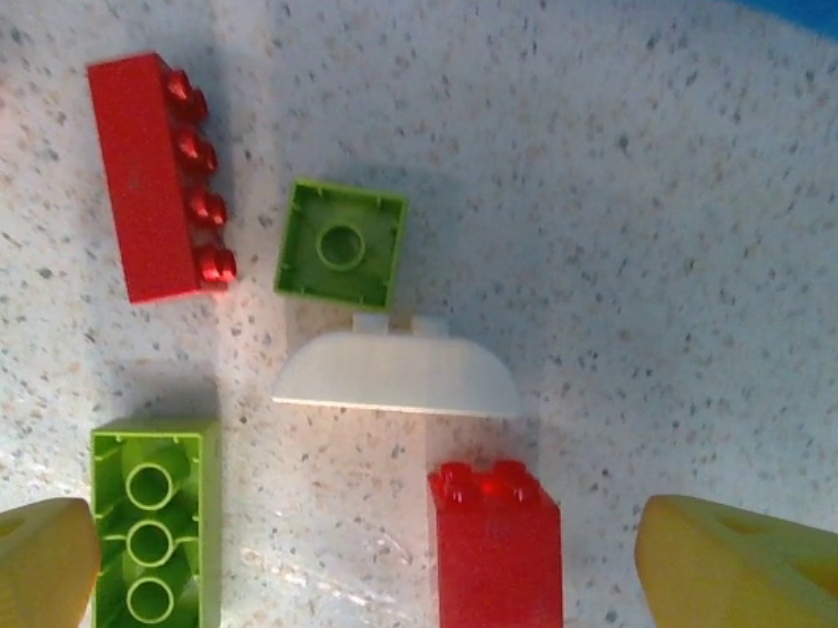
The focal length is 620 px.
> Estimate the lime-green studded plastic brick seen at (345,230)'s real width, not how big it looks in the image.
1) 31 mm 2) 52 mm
1
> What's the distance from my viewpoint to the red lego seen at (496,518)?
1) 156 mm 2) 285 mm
1
